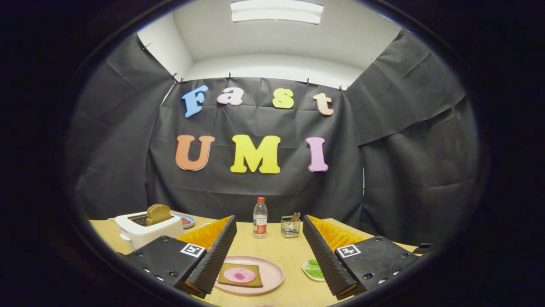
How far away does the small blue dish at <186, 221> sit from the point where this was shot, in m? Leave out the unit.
0.541
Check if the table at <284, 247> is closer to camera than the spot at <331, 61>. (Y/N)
Y.
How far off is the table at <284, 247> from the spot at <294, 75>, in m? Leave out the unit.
1.737
